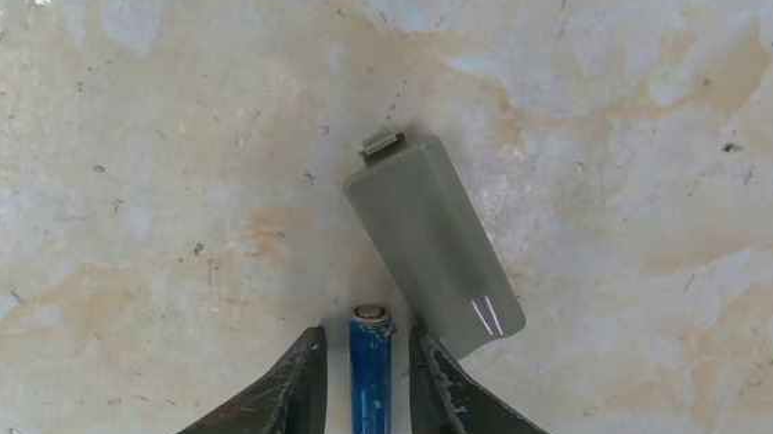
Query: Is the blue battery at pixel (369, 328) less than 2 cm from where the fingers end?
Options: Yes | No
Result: Yes
